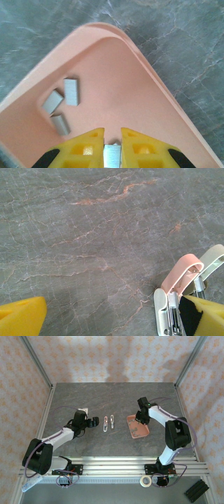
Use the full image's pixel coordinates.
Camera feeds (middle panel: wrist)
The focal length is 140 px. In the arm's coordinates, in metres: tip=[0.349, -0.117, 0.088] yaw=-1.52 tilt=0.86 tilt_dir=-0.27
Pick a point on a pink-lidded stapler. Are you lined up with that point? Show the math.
Pink-lidded stapler: at (182, 275)
Spot straight below the gripper: (90, 303)
Error right in the picture ≈ 0.088 m
Error up in the picture ≈ 0.028 m
Picture right, in the arm's axes = (cos(yaw), sin(yaw)) = (cos(-1.52), sin(-1.52)) = (0.051, -0.999)
Picture up, in the arm's axes = (-sin(yaw), cos(yaw)) = (0.999, 0.051)
Move = error right × picture right + error up × picture up = 0.088 × (0.051, -0.999) + 0.028 × (0.999, 0.051) = (0.032, -0.086) m
Target = tip + move = (0.349, -0.117) + (0.032, -0.086) = (0.381, -0.203) m
Distance to move = √(0.032² + (-0.086)²) = 0.092 m
Lined up (within 0.02 m)? 0.092 ≥ 0.02, so no
